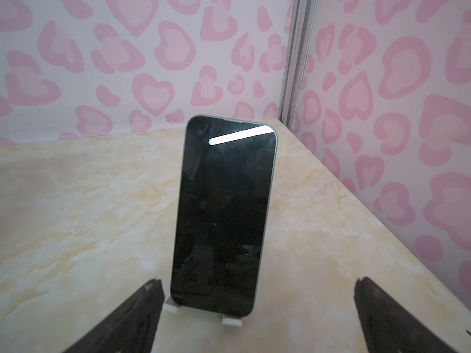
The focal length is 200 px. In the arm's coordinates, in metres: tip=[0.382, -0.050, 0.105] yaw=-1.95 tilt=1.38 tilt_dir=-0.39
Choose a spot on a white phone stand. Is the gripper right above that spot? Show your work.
White phone stand: pixel (232, 321)
Spot straight below the gripper: (248, 351)
Error right in the image ≈ -0.014 m
Error up in the image ≈ 0.015 m
Image right, in the arm's axes = (cos(yaw), sin(yaw)) = (cos(-1.95), sin(-1.95)) = (-0.370, -0.929)
Image up, in the arm's axes = (-sin(yaw), cos(yaw)) = (0.929, -0.370)
Move = error right × image right + error up × image up = -0.014 × (-0.370, -0.929) + 0.015 × (0.929, -0.370) = (0.019, 0.007) m
New position = tip + move = (0.382, -0.050) + (0.019, 0.007) = (0.401, -0.043) m
Length of the move = √(0.019² + 0.007²) = 0.02025 m
Lined up (within 0.02 m)? 0.02025 ≥ 0.02, so no
